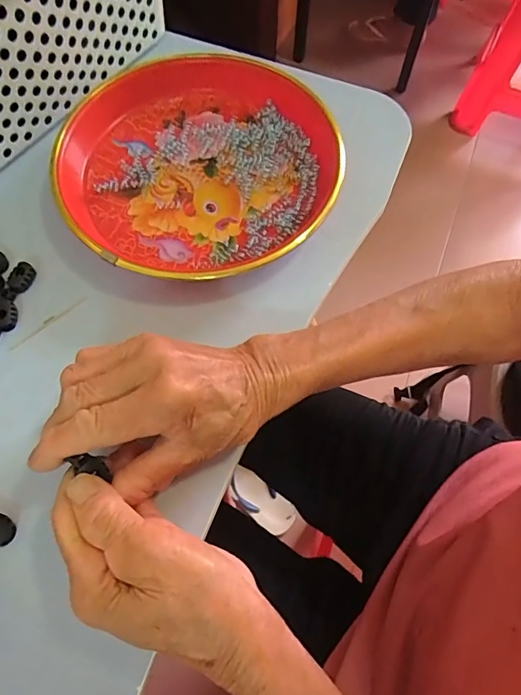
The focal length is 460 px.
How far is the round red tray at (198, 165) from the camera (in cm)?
36.4
